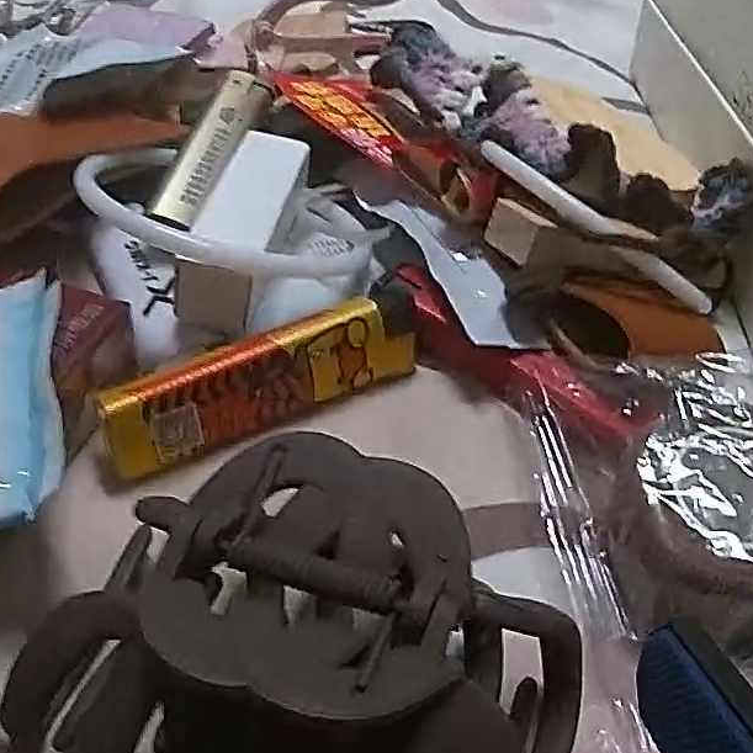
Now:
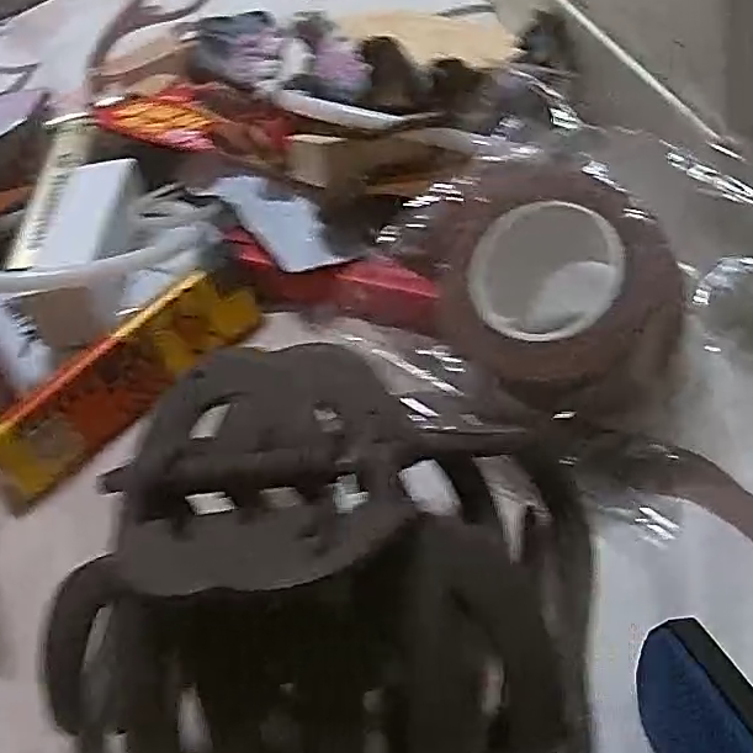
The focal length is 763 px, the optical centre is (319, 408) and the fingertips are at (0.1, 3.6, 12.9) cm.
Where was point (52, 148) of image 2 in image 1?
[215, 95]
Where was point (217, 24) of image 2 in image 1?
[411, 32]
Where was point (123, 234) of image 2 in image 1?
[290, 226]
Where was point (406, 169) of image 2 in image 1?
[593, 274]
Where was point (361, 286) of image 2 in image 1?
[539, 384]
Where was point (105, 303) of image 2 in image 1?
[260, 298]
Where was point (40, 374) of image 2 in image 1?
[167, 345]
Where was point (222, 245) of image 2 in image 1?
[394, 281]
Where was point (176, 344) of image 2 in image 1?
[330, 370]
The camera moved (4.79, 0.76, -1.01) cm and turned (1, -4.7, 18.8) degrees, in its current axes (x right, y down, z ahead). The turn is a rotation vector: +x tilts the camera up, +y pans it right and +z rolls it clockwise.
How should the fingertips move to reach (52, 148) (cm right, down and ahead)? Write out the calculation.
Match in image 1: (215, 95)
Lens distortion: too large to triangulate
Depth by eye ≈ 24.5 cm
Right of the camera ≈ -9.4 cm
Down from the camera ≈ -9.1 cm
Offset = (right, down, depth) - fingertips = (-9.4, -9.1, 24.5) - (0.1, 3.6, 12.9) = (-9.5, -12.7, 11.6) cm
Would the fingertips close on that exact spot? no
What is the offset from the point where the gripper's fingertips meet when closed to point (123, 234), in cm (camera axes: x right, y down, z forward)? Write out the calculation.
Match in image 1: (290, 226)
Lens distortion: small
Without the rotation = (290, 226) rotated by (-1, 4.7, -18.8) degrees = (297, 249)
Disparity in x = 297 - 123 = 174 px
Pixels from centre = 297 - 319 = -22 px
Depth = (focal length * move right - pixels from centre * move ahead) / disparity = (763 * 4.79 - (-22) * (-1.01)) / 174 = (3654.77 - 22.22) / 174 = 3632.55 / 174 = 20.9 cm
Right of the camera ≈ -5.6 cm
Down from the camera ≈ -5.0 cm
Offset = (right, down, depth) - fingertips = (-5.6, -5.0, 20.9) - (0.1, 3.6, 12.9) = (-5.7, -8.6, 8.0) cm
Would the fingertips close on that exact spot? no
